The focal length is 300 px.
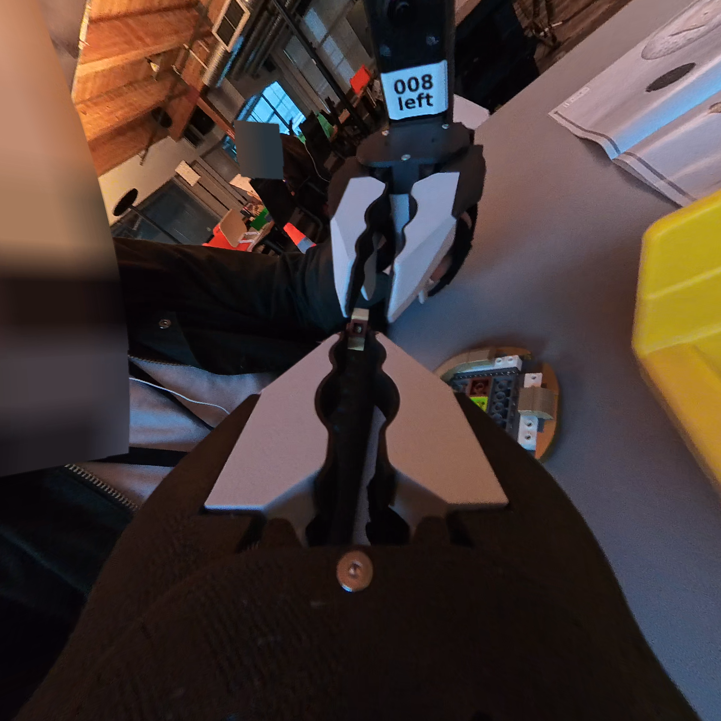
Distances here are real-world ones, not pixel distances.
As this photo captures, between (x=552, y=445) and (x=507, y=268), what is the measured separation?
176 mm

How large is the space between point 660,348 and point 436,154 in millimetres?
153

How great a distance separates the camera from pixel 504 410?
0.646ft

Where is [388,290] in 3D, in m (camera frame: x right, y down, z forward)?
(0.013, -0.033, 0.144)

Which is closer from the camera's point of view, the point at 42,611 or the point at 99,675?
the point at 99,675

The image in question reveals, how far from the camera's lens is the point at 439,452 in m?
0.076

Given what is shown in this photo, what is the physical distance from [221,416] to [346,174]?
11.17 inches

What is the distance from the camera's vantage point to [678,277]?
0.103 meters

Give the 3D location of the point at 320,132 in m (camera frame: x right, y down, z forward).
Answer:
(-0.423, -2.438, 3.233)

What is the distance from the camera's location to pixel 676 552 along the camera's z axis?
0.404 feet

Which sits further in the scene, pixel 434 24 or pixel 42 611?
pixel 42 611

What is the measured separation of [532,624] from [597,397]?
0.171m

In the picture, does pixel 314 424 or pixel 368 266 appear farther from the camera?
pixel 368 266

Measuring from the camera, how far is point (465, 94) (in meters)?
1.436

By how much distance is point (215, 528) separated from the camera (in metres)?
0.060

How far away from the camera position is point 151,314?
0.328m

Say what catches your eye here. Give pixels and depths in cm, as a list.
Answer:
- table (585, 273): 22.4 cm

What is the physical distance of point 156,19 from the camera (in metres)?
4.093
